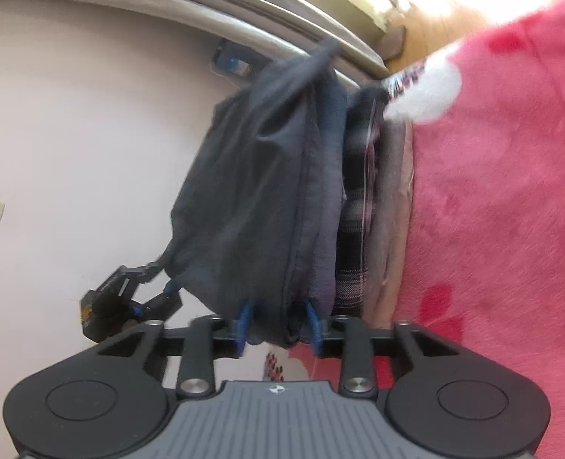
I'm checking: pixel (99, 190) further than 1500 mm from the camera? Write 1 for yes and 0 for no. 0
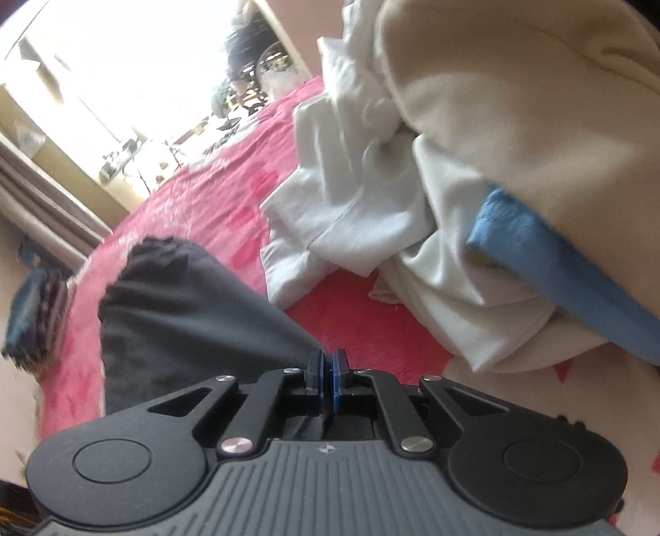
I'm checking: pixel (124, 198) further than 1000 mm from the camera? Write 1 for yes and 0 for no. 1
